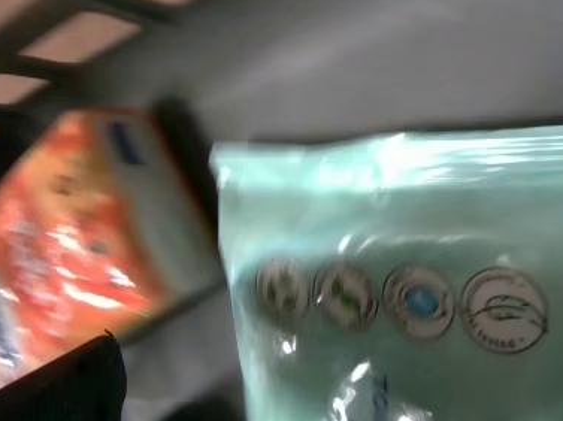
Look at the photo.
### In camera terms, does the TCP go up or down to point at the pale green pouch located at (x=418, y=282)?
To aim directly at the pale green pouch located at (x=418, y=282), the end effector must shift, in its own camera frame, up.

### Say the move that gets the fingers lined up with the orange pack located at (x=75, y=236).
Relative to where the gripper currently aims, the orange pack located at (x=75, y=236) lies 0.071 metres left and 0.006 metres up.

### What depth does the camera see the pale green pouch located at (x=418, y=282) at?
The distance between the lens and the pale green pouch located at (x=418, y=282) is 0.096 metres.

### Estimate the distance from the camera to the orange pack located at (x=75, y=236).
Measured from the camera, the orange pack located at (x=75, y=236) is 0.128 metres away.

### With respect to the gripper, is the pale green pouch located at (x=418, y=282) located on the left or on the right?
To reach the pale green pouch located at (x=418, y=282), the hand has to go right.

